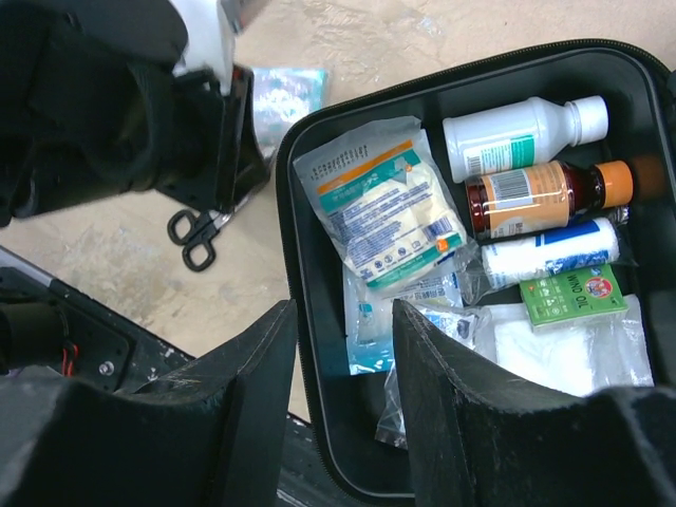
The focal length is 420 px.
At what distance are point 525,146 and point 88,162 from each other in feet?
0.809

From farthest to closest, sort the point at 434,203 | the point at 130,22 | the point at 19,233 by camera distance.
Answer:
the point at 19,233
the point at 434,203
the point at 130,22

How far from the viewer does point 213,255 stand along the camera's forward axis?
15.21 inches

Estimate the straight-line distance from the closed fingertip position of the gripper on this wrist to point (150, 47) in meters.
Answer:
0.120

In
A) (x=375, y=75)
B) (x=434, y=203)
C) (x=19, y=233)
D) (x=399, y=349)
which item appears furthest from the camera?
(x=19, y=233)

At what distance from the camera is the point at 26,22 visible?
129 millimetres

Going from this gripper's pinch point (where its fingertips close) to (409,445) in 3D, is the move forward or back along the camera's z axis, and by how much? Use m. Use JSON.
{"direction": "back", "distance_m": 0.039}

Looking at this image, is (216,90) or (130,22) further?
(216,90)

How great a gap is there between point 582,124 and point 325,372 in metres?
0.230

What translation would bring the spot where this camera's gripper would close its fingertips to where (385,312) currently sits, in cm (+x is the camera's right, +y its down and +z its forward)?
(3.1, 2.2, 16.7)

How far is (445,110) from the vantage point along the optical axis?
0.278 meters

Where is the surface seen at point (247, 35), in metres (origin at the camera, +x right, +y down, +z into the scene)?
(-0.092, -0.208, 0.382)

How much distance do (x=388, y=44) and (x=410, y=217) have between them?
0.503 ft

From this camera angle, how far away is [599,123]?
0.259 m

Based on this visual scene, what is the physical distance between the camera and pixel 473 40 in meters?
0.323

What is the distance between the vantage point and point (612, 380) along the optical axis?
269 millimetres

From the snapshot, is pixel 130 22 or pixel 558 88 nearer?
pixel 130 22

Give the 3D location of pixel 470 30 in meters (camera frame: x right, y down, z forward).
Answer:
(0.098, -0.181, 0.324)

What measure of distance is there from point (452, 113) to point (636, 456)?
283 mm

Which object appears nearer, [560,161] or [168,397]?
[168,397]

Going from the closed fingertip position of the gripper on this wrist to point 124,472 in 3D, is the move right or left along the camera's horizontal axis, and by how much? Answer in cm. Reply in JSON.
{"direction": "left", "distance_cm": 2.2}

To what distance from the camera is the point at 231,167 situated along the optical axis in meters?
0.272

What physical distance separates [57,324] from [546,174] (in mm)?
460

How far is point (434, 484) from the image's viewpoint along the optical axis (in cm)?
7.9

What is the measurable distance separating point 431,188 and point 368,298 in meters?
0.094

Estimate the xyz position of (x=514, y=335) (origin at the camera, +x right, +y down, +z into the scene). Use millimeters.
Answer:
(117, 52, 288)

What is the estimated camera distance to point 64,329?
16.49 inches
